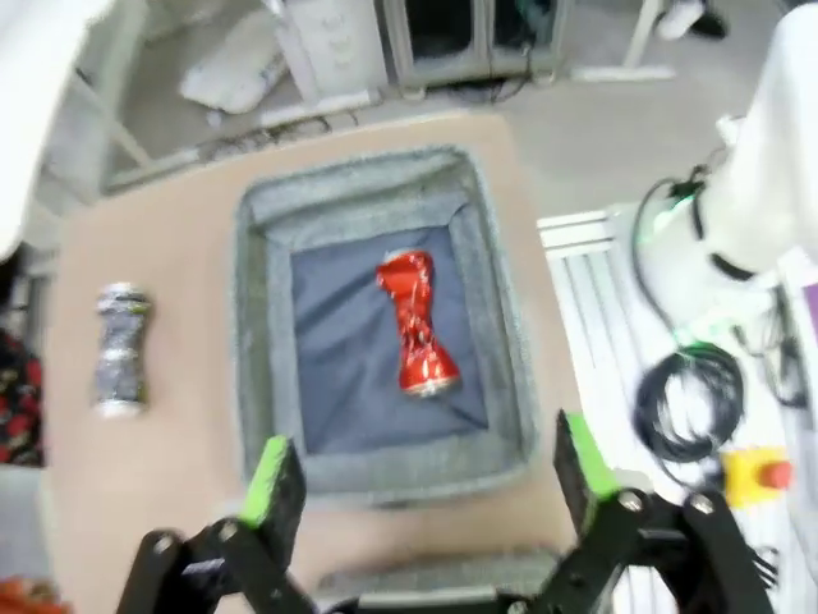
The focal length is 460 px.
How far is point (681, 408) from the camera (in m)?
0.493
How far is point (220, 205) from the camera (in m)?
0.487
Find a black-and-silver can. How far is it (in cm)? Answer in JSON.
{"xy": [122, 348], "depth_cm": 40.2}
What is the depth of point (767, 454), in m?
0.417
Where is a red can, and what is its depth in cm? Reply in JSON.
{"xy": [412, 320], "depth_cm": 37.3}
